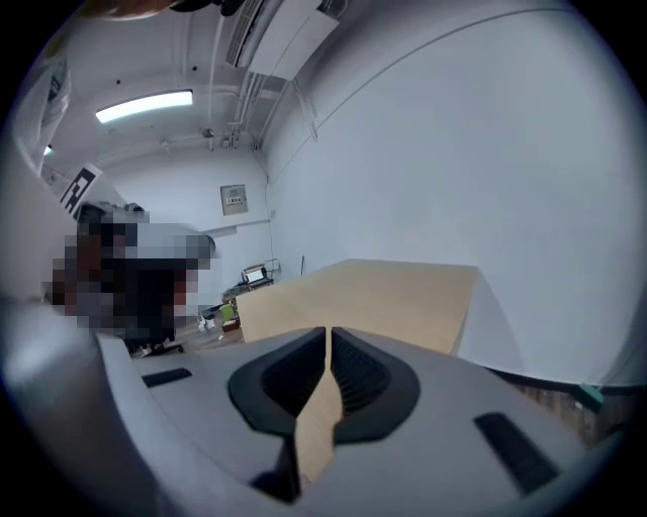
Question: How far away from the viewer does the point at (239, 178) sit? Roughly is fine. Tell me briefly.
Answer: Close to 2.38 m.

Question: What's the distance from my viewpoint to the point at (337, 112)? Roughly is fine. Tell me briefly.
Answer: Looks like 1.04 m.

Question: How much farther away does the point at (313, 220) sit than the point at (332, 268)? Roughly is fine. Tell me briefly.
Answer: 0.55 m, approximately.

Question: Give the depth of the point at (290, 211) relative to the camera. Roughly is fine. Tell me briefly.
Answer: The point at (290, 211) sits about 2.11 m away.

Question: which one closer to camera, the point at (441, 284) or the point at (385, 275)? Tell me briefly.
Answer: The point at (441, 284) is nearer.

